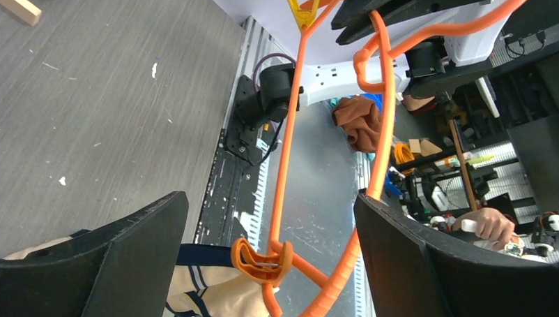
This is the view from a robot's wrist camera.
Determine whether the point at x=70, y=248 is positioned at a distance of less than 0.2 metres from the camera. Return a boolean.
True

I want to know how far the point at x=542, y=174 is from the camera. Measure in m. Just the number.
3.083

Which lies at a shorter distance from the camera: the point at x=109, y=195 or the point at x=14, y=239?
point at x=14, y=239

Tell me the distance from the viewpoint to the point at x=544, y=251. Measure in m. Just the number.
0.808

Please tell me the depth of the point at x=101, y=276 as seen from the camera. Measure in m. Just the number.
0.073

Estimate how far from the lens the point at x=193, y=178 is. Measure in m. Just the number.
0.492

